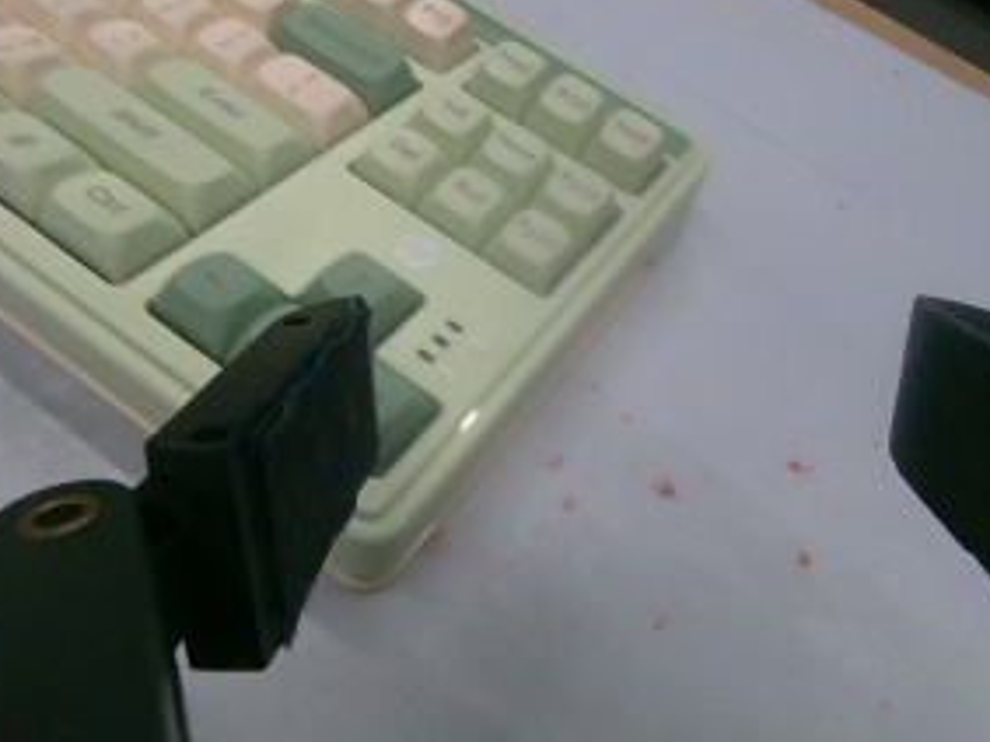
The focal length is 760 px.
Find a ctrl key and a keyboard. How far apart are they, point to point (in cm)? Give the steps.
Ctrl key: pixel (99, 218), depth ≈ 14.7 cm
Keyboard: pixel (194, 124), depth ≈ 17.2 cm
Offset across the image ≈ 2.6 cm
Depth offset = 17.2 - 14.7 = 2.5 cm
Distance = sqrt(offset across the image^2 + depth offset^2) = sqrt(2.6^2 + 2.5^2) = 3.6 cm
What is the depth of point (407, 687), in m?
0.138
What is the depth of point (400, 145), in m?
0.183
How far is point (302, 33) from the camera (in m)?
0.196
